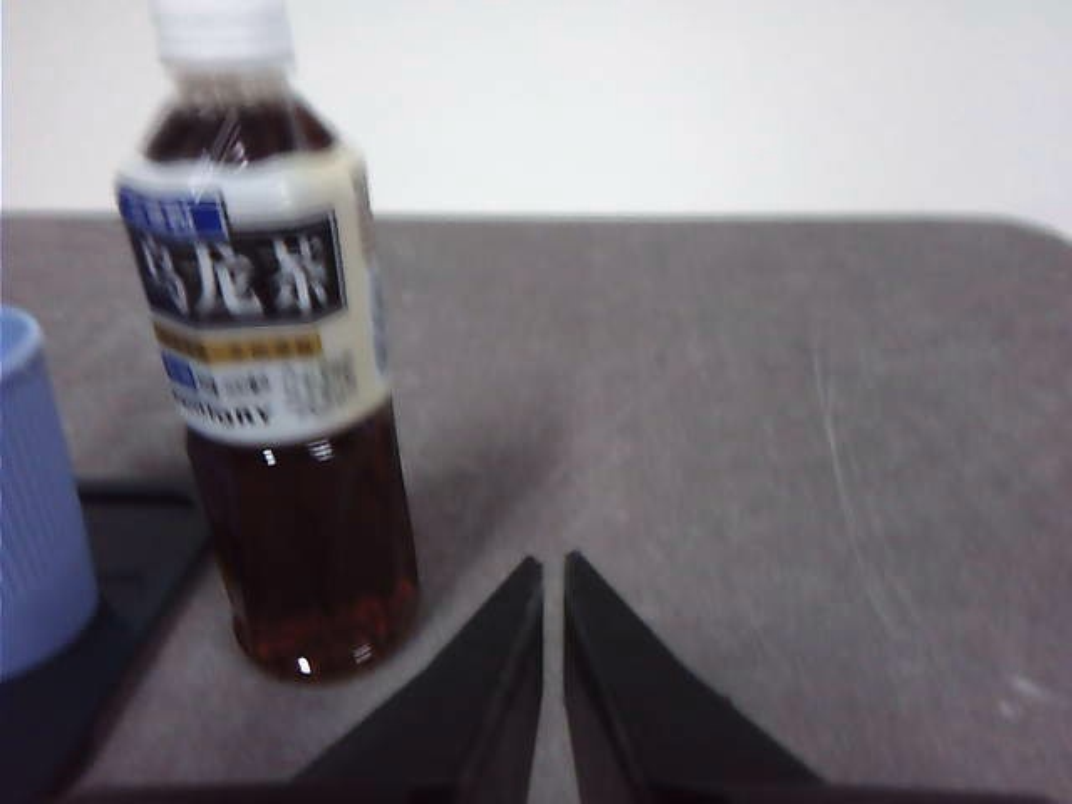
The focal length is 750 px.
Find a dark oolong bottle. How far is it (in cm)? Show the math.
Pixel: (275, 354)
Edge pixels: (159, 353), (379, 317)
Span in pixels = √((379 - 159)² + (353 - 317)²) = 223 px
Real span ≈ 5.8 cm
Distance = focal length · real span / span in pixels = 750 · 5.8 / 223 = 19.5 cm
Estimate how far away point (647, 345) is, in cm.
47.0
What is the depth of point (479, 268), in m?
0.574
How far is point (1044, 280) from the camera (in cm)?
56.0
